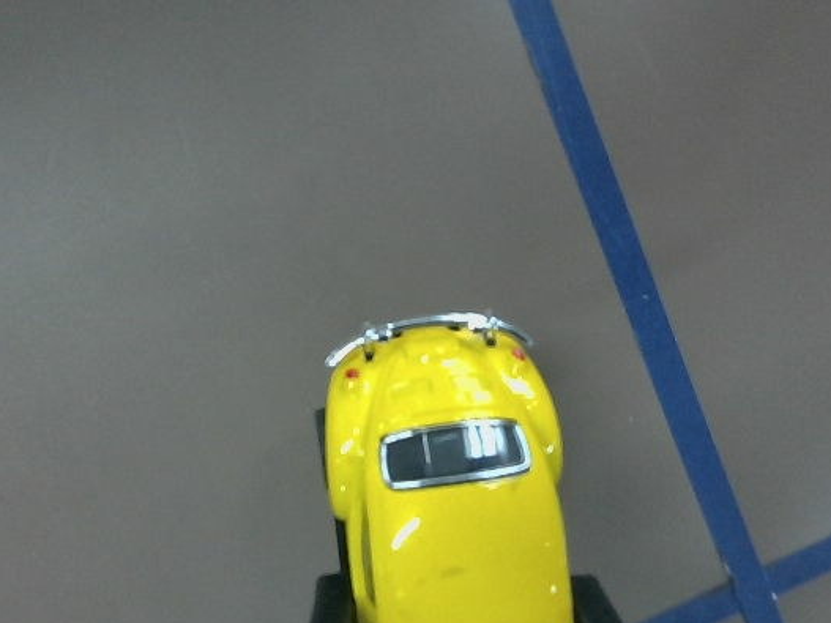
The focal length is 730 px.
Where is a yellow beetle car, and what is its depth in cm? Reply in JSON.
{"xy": [443, 439], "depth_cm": 13.4}
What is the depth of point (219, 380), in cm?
18.6
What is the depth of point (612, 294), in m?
0.194
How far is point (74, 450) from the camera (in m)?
0.185
